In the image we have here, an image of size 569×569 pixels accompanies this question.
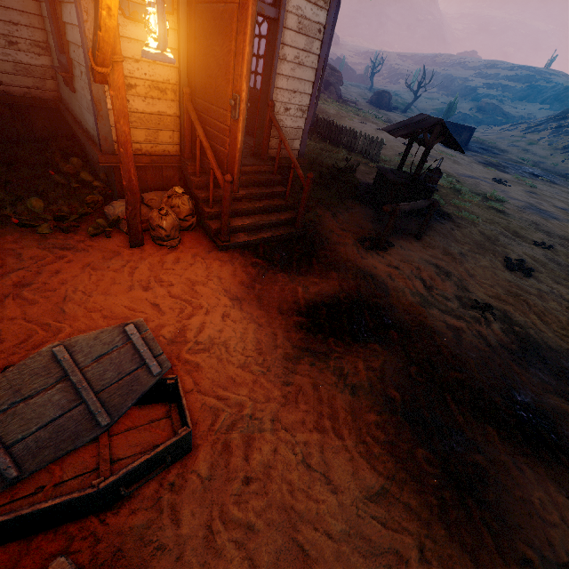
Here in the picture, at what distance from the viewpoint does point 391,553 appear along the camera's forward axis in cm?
197

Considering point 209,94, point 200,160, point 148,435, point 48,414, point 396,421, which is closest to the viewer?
point 48,414

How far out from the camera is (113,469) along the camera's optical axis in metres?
2.02

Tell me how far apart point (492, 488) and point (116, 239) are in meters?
5.30

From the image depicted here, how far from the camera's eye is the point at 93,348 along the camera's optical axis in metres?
2.09

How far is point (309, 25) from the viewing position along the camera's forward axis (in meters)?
5.08

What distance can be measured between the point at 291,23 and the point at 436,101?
2709 inches

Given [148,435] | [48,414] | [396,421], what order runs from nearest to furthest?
[48,414], [148,435], [396,421]

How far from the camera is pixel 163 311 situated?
10.9ft

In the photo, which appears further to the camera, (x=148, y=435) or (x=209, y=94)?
(x=209, y=94)

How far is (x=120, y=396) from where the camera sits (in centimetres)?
210

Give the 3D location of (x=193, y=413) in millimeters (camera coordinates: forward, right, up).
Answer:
(2445, -783, -1112)

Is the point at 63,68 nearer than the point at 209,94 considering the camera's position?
No

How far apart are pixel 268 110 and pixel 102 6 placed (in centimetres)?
341

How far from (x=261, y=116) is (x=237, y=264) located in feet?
10.4

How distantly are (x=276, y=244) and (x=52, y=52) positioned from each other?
6.10m

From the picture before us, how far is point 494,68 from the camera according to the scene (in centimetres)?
6794

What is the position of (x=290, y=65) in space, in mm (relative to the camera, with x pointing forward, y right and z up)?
(5273, 107, 4062)

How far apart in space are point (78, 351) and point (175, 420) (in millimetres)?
914

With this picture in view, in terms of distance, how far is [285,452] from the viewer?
92.0 inches

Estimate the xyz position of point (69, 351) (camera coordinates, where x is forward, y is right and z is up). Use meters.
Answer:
(2.02, -1.53, -0.48)

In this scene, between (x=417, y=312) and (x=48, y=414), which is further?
(x=417, y=312)

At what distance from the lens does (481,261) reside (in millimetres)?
6328
